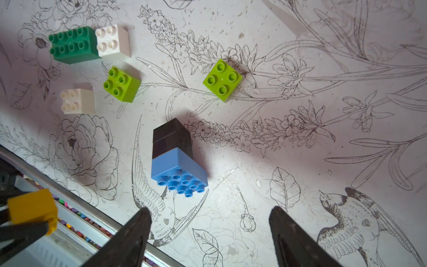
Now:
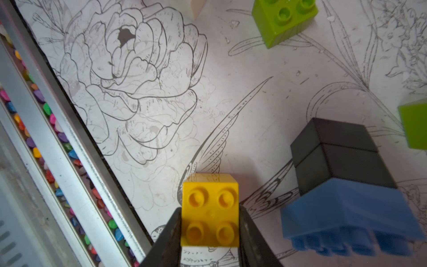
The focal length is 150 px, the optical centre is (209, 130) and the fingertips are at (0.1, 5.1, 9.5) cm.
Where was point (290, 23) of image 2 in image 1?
[123, 91]
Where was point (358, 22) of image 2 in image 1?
[162, 58]
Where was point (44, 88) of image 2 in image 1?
[55, 192]
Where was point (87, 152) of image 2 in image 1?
[88, 211]
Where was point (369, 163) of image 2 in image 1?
[171, 140]
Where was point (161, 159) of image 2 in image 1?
[119, 191]
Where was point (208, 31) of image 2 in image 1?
[103, 114]
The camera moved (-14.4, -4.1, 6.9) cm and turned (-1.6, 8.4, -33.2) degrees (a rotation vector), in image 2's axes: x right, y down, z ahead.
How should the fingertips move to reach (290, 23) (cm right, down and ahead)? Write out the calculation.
Same point in image 1: (123, 91)
Lens distortion: small
With the camera's turn undone = (123, 91) rotated by (1.6, -8.4, 33.2) degrees = (133, 32)
Parallax in x = 133 − 290 = -157 px
Pixels from centre = 133 − 209 = -76 px
Depth = (focal length × move right − pixels from centre × move ahead) ÷ parallax = (150 × (-14.4) − (-76) × 6.9) ÷ (-157) = (-2160 − (-524.4)) ÷ (-157) = -1635.6 ÷ (-157) = 10.4 cm
Right of the camera ≈ 5.6 cm
Down from the camera ≈ -6.9 cm
Offset = (right, down, depth) − fingertips = (5.6, -6.9, 10.4) − (0.1, 5.1, 9.5) = (5.5, -12.0, 0.9) cm
Between the fingers? no
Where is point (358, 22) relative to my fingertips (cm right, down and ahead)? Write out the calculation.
Same point in image 1: (162, 58)
Lens distortion: small
With the camera's turn undone = (162, 58) rotated by (1.6, -8.4, 33.2) degrees = (189, 29)
Parallax in x = 189 − 358 = -169 px
Pixels from centre = 189 − 209 = -20 px
Depth = (focal length × move right − pixels from centre × move ahead) ÷ parallax = (150 × (-14.4) − (-20) × 6.9) ÷ (-169) = (-2160 − (-138)) ÷ (-169) = -2022 ÷ (-169) = 12.0 cm
Right of the camera ≈ 11.9 cm
Down from the camera ≈ -8.1 cm
Offset = (right, down, depth) − fingertips = (11.9, -8.1, 12.0) − (0.1, 5.1, 9.5) = (11.8, -13.2, 2.5) cm
Between the fingers? no
